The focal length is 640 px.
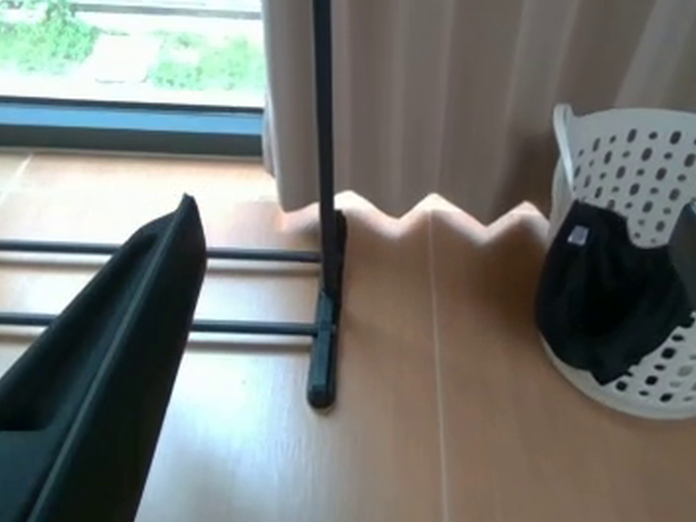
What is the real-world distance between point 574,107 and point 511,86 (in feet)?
0.404

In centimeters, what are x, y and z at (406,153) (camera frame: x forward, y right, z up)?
(109.1, 10.2, 18.5)

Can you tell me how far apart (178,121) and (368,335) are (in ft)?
2.111

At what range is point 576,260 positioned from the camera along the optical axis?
2.320 ft

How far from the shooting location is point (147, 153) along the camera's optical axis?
1.362m

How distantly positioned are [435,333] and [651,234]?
408 mm

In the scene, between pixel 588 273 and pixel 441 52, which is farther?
pixel 441 52

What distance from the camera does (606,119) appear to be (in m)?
0.929

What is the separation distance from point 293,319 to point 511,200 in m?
0.449

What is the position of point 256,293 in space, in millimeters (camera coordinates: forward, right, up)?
(1074, -149, -53)

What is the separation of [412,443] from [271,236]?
48.9 centimetres

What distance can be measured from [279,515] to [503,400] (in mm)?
350

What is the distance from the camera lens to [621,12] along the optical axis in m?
0.901

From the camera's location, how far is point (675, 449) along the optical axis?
2.799 ft

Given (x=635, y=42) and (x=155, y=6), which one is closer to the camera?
(x=635, y=42)

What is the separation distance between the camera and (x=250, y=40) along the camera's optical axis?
1297 mm

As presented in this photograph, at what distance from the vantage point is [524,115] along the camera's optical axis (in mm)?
1034

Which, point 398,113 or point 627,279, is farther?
point 398,113

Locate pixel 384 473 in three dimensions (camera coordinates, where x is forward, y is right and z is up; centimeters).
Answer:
(83.0, 4.9, -27.5)

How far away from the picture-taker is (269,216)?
4.032ft

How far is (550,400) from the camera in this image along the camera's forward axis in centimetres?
91.6
